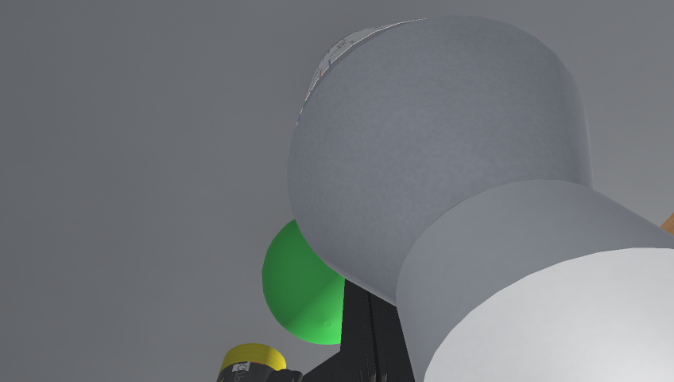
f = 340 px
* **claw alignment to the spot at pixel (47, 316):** left: 21 centimetres and down: 8 centimetres
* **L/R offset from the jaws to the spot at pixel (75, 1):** left: 13 centimetres
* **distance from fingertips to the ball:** 3 centimetres
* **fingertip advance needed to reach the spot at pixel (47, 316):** 7 centimetres
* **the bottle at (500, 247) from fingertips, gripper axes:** right: 0 centimetres, up: 6 centimetres and back: 8 centimetres
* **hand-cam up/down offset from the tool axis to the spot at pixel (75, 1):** up: 10 centimetres
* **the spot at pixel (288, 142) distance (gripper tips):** 9 centimetres
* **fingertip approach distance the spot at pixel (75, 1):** 7 centimetres
